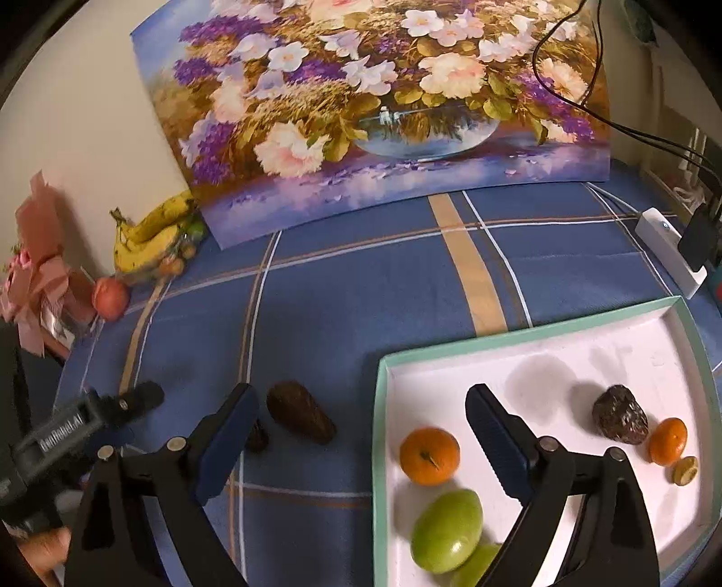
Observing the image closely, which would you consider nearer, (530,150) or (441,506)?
(441,506)

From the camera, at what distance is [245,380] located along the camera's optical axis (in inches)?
8.93

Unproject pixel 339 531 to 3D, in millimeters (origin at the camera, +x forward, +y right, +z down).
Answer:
(142, -14, 148)

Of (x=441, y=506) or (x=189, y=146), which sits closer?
(x=441, y=506)

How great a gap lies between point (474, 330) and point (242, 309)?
0.226 meters

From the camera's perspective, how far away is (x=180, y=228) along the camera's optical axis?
0.345 m

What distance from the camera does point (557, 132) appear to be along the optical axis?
225 millimetres

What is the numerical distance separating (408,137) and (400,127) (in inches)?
0.58

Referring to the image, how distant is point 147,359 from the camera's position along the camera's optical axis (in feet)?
0.923

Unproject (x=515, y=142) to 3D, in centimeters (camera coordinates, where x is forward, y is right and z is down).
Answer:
(24.7, 18.7, -20.2)

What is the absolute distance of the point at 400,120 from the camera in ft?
0.813

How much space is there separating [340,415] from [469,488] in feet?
0.345

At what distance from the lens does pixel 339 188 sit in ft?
1.005

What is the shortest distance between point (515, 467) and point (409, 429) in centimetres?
11.2

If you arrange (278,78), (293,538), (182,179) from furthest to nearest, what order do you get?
(182,179) > (278,78) > (293,538)

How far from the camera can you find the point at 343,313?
9.40 inches

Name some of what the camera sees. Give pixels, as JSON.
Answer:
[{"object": "dark wrinkled fruit", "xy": [621, 420]}]

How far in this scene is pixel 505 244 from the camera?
9.21 inches
